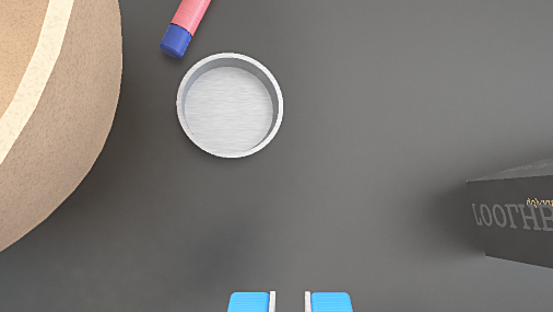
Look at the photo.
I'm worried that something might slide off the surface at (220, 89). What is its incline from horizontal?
0°

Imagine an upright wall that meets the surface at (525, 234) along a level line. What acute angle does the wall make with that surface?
0°

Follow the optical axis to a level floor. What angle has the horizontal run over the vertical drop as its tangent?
11°

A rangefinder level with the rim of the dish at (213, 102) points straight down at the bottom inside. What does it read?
0.5 inches

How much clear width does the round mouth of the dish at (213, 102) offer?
2.0 inches

